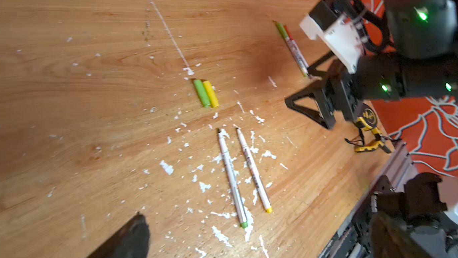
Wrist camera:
Could you tell me how far to the left or right the white pen at (240,136) is from the fingers? Tell me briefly. Answer: Close to 0.021m to the left.
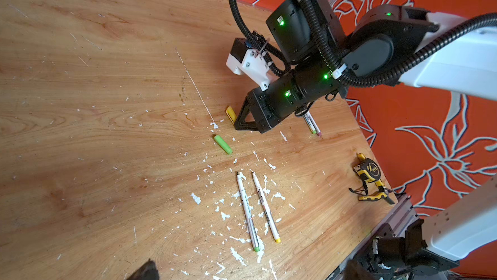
Could you tell me how far to the left or right the pen at (256,182) is from the fingers? Tell me briefly. Answer: Close to 0.020m to the right.
